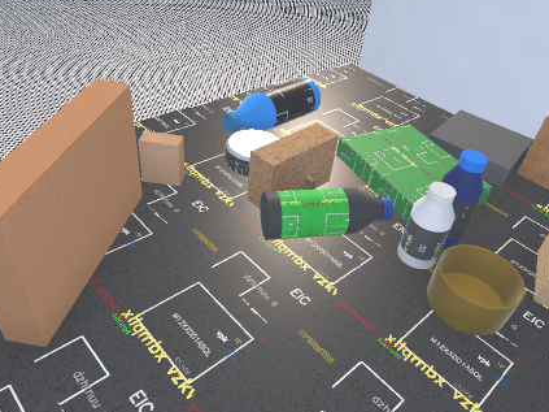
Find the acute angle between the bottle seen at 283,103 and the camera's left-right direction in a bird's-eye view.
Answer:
44 degrees.
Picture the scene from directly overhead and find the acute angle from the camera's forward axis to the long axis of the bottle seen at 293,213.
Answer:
74 degrees.
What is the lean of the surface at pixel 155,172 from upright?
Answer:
0 degrees.
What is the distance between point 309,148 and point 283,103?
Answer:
18.2cm.
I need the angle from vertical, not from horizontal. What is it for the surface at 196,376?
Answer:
90 degrees.
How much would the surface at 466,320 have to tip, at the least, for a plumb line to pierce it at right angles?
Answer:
88 degrees.
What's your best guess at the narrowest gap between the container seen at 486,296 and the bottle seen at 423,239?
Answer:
1.3cm.
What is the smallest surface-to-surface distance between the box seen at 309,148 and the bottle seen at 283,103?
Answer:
10.0cm.
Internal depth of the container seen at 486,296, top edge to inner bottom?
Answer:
4.3cm.
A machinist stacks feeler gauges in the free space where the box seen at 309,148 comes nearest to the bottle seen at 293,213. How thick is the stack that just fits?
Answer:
0.5cm.
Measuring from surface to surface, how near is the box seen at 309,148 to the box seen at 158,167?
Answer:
9.2cm.
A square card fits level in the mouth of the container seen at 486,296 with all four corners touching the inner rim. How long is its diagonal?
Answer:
9.0cm.
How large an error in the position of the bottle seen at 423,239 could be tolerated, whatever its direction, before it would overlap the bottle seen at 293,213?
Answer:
2.4cm.
